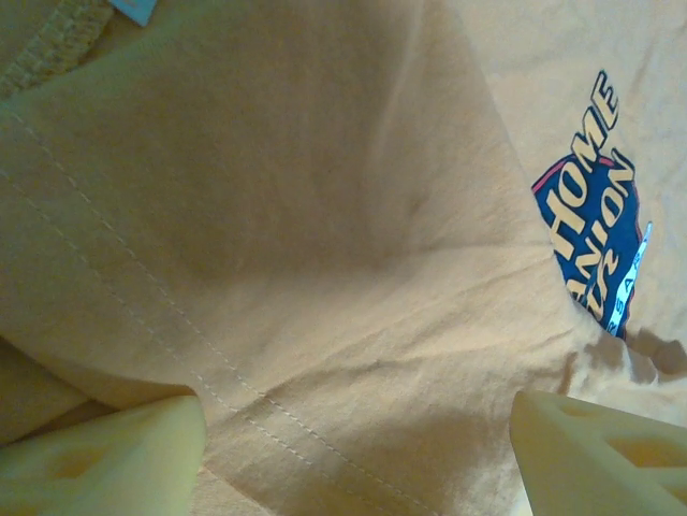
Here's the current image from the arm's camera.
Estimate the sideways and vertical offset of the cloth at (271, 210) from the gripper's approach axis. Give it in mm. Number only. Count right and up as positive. (-20, 38)
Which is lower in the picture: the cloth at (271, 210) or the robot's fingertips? the robot's fingertips
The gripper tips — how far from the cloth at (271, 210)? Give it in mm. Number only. 51
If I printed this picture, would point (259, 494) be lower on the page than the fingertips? yes
